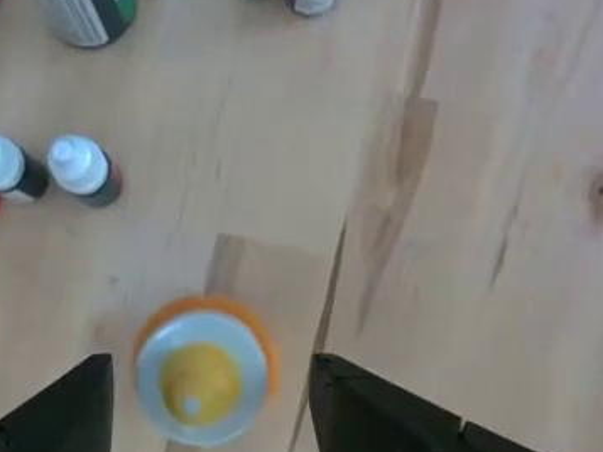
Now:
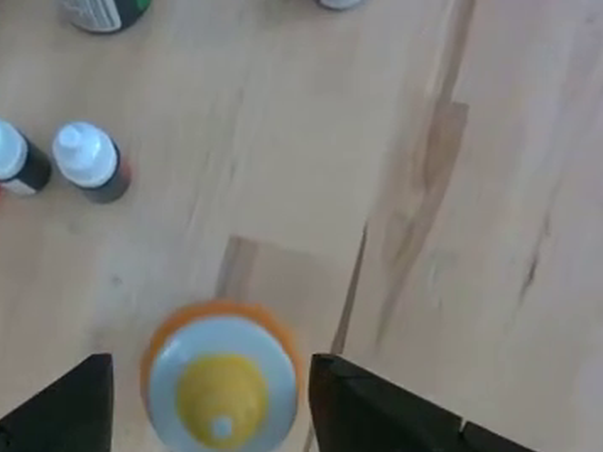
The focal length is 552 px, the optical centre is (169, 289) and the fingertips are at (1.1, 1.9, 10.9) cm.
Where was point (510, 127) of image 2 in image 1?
[478, 121]
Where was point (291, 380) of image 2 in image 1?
[261, 363]
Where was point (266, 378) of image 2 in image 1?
[237, 362]
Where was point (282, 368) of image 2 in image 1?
[253, 353]
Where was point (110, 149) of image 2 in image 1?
[101, 158]
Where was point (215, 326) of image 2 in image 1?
[194, 320]
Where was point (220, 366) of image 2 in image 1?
[195, 354]
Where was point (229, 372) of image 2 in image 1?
[202, 358]
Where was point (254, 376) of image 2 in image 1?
[226, 361]
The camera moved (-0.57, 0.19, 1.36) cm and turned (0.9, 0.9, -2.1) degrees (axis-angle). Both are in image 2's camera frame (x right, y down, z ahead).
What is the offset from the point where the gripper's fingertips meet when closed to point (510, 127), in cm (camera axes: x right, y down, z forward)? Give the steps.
Match in image 1: (478, 121)
Lens distortion: small
Corrected for the turn = (478, 121) rotated by (-0.9, -0.9, 2.1) degrees = (471, 143)
Parallax in x = 471 − 510 = -39 px
Pixels from centre = 471 − 169 = 302 px
Depth = (focal length × move right − pixels from centre × move ahead) ÷ parallax = (552 × (-0.57) − 302 × 1.36) ÷ (-39) = (-314.64 − 410.72) ÷ (-39) = -725.36 ÷ (-39) = 18.6 cm
Right of the camera ≈ 11.7 cm
Down from the camera ≈ -5.6 cm
From the fingertips = (right, down, depth) − fingertips = (11.7, -5.6, 18.6) − (1.1, 1.9, 10.9) = (10.6, -7.5, 7.7) cm
Between the fingers? no
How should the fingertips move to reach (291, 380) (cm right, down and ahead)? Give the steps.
Match in image 1: (261, 363)
Lens distortion: small
Corrected for the turn = (261, 363) rotated by (-0.9, -0.9, 2.1) degrees = (249, 375)
Parallax in x = 249 − 291 = -42 px
Pixels from centre = 249 − 169 = 80 px
Depth = (focal length × move right − pixels from centre × move ahead) ÷ parallax = (552 × (-0.57) − 80 × 1.36) ÷ (-42) = (-314.64 − 108.8) ÷ (-42) = -423.44 ÷ (-42) = 10.1 cm
Right of the camera = (x − centre x) × depth ÷ focal length = (291 − 169) × 10.1 ÷ 552 = 2.2 cm
Down from the camera = (y − centre y) × depth ÷ focal length = (380 − 289) × 10.1 ÷ 552 = 1.7 cm
From the fingertips = (right, down, depth) − fingertips = (2.2, 1.7, 10.1) − (1.1, 1.9, 10.9) = (1.1, -0.2, -0.8) cm
Between the fingers? yes
